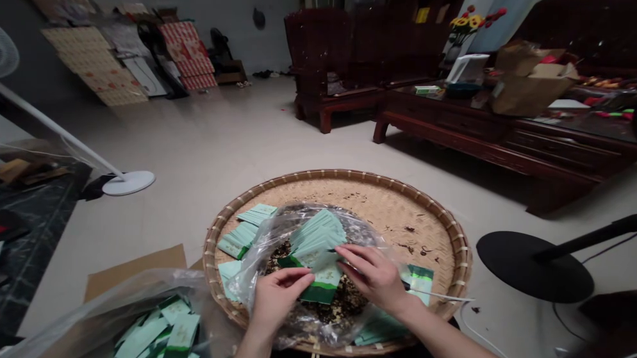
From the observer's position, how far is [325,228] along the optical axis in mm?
429

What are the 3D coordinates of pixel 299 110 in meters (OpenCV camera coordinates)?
(-0.221, -1.003, 2.417)

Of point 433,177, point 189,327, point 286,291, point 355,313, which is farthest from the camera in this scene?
point 433,177

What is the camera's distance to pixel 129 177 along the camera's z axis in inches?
58.30

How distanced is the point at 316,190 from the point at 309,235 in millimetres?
362

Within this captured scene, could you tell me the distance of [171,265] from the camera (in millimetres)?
588

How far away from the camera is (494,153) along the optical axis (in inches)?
49.27

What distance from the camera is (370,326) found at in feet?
1.056

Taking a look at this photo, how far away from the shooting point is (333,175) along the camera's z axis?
78.8 centimetres

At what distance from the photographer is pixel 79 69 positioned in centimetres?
295.0

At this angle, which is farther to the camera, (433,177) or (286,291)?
(433,177)

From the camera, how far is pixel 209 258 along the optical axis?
0.473m

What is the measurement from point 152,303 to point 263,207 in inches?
23.40

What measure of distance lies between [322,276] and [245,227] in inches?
14.44

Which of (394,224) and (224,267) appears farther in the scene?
(394,224)

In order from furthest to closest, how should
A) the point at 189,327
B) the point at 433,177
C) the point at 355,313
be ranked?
the point at 433,177 > the point at 189,327 > the point at 355,313

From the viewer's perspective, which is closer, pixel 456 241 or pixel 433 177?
pixel 456 241

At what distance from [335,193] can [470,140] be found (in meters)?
1.049

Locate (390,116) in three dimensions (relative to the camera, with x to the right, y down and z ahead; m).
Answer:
(0.545, -0.621, 1.659)

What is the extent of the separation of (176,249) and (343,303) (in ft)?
2.067

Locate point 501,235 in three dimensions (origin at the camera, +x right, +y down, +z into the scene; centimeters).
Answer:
(89.3, 37.2, 97.9)

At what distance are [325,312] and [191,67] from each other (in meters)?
5.432

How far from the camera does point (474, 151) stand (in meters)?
1.318
